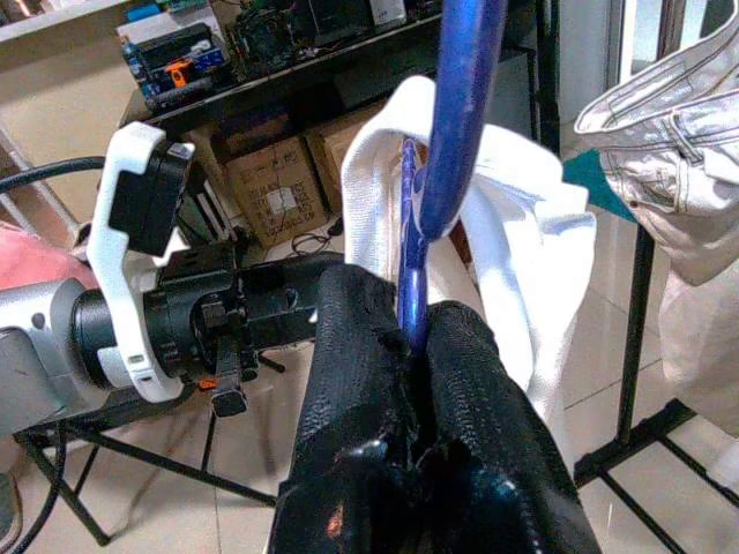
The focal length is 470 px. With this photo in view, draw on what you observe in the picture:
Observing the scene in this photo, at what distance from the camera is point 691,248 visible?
408mm

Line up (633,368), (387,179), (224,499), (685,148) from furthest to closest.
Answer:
(224,499), (633,368), (685,148), (387,179)

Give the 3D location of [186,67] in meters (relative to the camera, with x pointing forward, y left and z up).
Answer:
(1.257, 0.507, 0.566)

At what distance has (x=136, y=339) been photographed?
194 millimetres

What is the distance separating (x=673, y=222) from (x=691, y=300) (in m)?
0.077

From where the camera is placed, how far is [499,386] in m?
0.065

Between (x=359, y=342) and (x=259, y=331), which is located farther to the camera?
(x=259, y=331)

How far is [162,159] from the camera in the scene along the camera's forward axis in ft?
0.571

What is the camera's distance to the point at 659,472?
0.823 m

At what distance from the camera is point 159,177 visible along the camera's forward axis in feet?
0.571

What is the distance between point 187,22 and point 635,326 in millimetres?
1377

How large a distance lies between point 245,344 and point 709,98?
35.7cm

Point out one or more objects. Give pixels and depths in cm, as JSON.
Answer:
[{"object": "blue stem", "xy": [462, 114], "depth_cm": 5.7}]

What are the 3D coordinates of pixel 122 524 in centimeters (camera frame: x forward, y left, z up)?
(105.8, 57.4, -58.0)

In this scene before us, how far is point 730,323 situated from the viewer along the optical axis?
39.2 cm

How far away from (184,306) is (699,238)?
0.411 meters

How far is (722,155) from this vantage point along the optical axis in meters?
0.328

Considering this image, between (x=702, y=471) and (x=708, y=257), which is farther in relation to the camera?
(x=702, y=471)
